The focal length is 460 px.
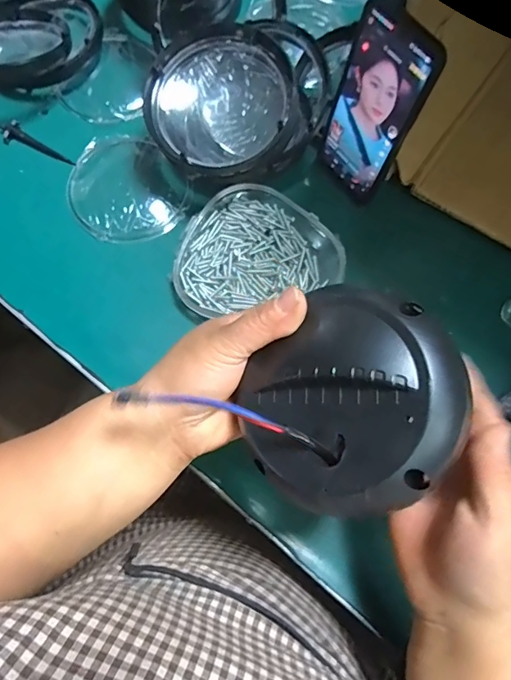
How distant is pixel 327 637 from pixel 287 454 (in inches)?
7.23

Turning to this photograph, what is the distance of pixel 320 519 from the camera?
0.379m

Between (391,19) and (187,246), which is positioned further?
(187,246)

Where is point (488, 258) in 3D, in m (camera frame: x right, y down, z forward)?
(0.229, -0.081, 0.456)

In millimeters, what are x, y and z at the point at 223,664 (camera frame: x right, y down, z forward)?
(-17, 177, 254)

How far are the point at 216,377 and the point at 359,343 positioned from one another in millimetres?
89

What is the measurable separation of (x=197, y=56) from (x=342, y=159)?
0.547 ft

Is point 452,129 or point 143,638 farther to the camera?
point 452,129

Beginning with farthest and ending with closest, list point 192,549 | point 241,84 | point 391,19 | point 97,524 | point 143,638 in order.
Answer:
point 241,84, point 192,549, point 391,19, point 97,524, point 143,638

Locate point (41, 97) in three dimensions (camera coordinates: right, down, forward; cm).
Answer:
(-23.8, -27.0, 51.0)

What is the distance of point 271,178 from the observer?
470 millimetres

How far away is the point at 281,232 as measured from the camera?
447 millimetres

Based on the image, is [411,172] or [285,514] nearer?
[285,514]

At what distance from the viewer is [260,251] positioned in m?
0.442

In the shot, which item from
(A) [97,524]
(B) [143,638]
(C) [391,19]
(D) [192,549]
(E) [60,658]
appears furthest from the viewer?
(D) [192,549]

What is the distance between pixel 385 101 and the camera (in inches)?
14.84

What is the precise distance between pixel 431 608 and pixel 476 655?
0.030 meters

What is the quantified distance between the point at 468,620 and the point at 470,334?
26.3 cm

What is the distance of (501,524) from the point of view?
0.248 metres

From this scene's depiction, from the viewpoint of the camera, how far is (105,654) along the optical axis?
0.764 ft

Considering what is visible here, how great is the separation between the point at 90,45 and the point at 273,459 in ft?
1.577

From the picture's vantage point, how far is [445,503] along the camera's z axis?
283 millimetres

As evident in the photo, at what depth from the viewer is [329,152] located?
465 mm
